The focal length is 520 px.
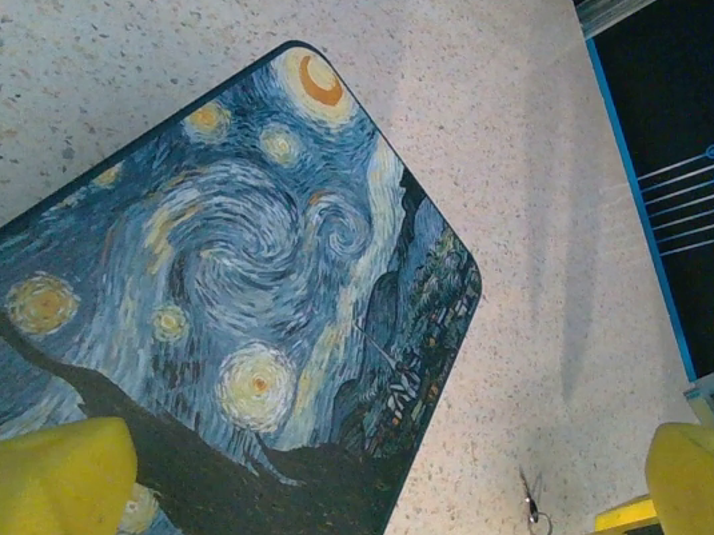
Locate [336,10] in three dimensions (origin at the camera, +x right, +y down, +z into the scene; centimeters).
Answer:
(-1.3, -16.8, 33.4)

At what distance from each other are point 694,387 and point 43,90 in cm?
34.0

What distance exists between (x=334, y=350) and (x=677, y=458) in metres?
0.10

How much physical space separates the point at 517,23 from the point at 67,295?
557mm

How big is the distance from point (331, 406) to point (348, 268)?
0.149ft

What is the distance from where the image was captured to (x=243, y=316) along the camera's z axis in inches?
5.65

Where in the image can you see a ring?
[534, 508]

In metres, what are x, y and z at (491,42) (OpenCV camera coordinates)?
(0.129, -0.216, 0.484)

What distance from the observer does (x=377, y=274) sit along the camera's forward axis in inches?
7.21

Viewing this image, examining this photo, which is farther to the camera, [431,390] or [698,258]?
[698,258]

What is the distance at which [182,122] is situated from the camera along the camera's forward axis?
146mm

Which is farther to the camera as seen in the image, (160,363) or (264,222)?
(264,222)

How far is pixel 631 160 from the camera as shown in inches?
28.35

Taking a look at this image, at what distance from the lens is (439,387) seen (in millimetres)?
190

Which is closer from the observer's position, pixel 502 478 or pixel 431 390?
pixel 431 390

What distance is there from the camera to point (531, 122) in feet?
1.62

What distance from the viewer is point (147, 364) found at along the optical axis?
0.12 metres

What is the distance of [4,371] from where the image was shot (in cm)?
10.5
